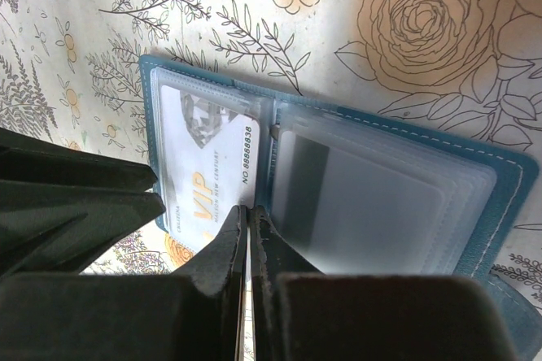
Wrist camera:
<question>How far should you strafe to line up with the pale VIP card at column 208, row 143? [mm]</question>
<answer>18 mm left</answer>
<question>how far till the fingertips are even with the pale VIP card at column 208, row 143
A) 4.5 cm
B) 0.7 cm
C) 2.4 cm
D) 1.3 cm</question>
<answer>C</answer>
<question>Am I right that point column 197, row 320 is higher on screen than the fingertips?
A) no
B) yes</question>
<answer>A</answer>
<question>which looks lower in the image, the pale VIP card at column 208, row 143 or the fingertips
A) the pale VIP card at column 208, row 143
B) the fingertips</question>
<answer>B</answer>
